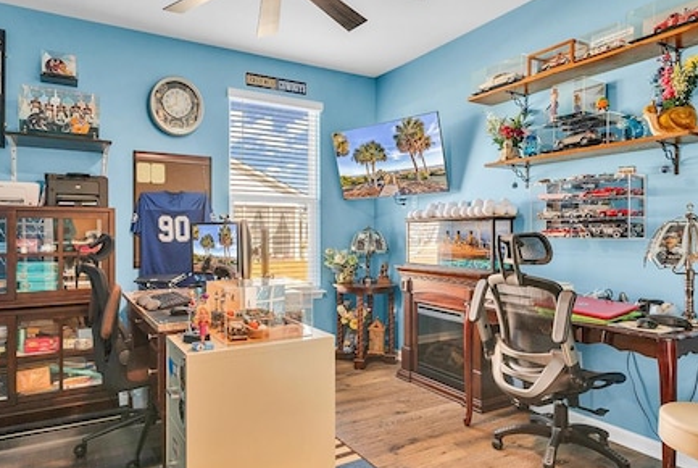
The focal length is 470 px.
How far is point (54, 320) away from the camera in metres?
3.18

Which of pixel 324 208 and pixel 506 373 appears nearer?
pixel 506 373

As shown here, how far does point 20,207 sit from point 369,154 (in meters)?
2.93

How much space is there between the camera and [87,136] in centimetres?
346

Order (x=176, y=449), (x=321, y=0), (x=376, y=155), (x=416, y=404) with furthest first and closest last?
(x=376, y=155), (x=416, y=404), (x=321, y=0), (x=176, y=449)

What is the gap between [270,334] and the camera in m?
2.07

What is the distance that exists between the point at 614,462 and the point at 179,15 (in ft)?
13.3

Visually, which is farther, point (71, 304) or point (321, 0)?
point (71, 304)

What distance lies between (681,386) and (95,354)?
3.25 metres

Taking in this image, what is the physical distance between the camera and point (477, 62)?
4007mm

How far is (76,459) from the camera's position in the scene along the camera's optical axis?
2.59 meters

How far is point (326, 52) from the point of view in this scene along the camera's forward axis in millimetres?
4425

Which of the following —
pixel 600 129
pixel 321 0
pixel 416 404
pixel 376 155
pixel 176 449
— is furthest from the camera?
pixel 376 155

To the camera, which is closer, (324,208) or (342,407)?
(342,407)

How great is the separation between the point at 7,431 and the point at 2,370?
39 cm

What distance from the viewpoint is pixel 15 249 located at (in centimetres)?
303

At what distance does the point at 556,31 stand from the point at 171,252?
11.2 feet

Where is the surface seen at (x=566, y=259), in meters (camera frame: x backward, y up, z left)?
(-3.35, -0.17, -1.50)

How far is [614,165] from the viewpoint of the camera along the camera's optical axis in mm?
3037

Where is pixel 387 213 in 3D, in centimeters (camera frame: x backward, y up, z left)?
(-505, 21, -40)

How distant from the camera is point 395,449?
2.79m

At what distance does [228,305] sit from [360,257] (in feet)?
9.46

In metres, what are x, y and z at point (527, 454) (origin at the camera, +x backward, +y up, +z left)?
(-2.77, -1.27, -1.03)
